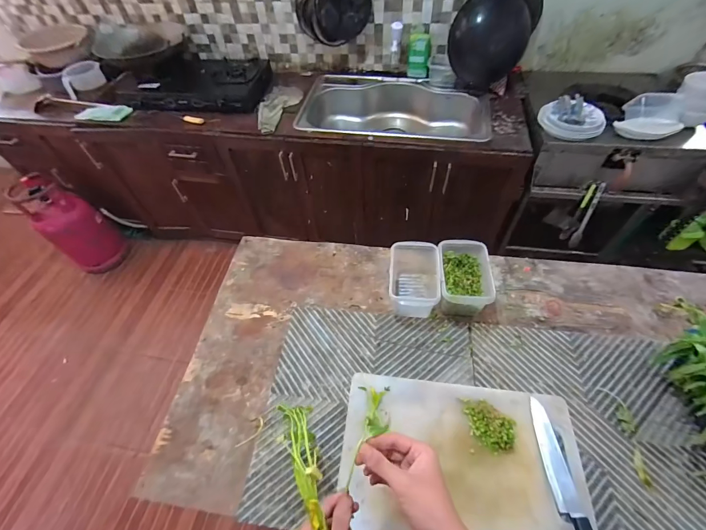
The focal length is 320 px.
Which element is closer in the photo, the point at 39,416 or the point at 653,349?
the point at 653,349

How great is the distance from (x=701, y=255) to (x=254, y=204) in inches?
82.22

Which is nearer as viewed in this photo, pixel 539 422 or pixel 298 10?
pixel 539 422

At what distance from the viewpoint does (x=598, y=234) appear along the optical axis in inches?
64.80

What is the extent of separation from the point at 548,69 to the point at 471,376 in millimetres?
1545

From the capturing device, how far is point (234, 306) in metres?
0.773

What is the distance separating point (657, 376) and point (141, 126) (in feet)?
7.063

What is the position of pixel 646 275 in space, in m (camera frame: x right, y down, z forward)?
(0.689, 0.025, 0.761)

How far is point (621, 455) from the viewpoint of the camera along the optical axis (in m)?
0.549

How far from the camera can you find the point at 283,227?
1918 millimetres

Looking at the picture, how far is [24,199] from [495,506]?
237.9 cm

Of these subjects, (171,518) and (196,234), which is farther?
(196,234)

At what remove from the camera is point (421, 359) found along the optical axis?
665 millimetres

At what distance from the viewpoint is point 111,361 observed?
163.1 cm

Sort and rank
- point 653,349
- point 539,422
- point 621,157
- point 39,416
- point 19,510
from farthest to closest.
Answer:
1. point 39,416
2. point 19,510
3. point 621,157
4. point 653,349
5. point 539,422

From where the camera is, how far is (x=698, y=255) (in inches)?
52.16

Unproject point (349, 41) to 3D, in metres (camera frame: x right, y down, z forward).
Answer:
(-0.020, -1.064, 1.542)

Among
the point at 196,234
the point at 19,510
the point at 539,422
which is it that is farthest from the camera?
the point at 196,234

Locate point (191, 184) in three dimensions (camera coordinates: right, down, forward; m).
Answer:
(-0.910, -0.451, 1.821)

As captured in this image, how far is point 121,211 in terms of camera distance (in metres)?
2.007

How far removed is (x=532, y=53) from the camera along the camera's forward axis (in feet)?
4.703

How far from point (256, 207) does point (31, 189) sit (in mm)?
1147

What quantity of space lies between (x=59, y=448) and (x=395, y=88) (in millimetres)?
2255
